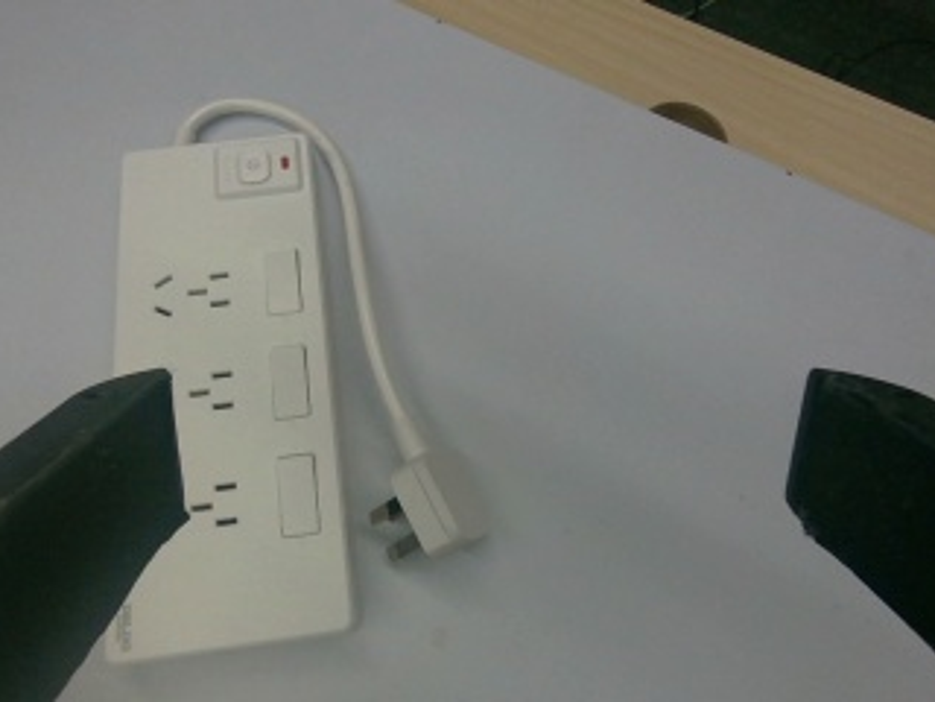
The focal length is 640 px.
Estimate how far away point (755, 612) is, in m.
0.242
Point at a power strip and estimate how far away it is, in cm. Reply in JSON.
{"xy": [243, 583], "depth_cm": 22.2}
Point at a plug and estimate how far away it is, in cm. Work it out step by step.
Position in the image: (433, 504)
Edges: (406, 466), (444, 552)
Size in pixels = √((444 − 406)² + (552 − 466)²) = 94 px
Physical size ≈ 3.2 cm
Distance = focal length × physical size ÷ size in pixels = 640 × 3.2 ÷ 94 = 21.8 cm
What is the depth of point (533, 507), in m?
0.255
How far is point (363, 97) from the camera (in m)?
0.329
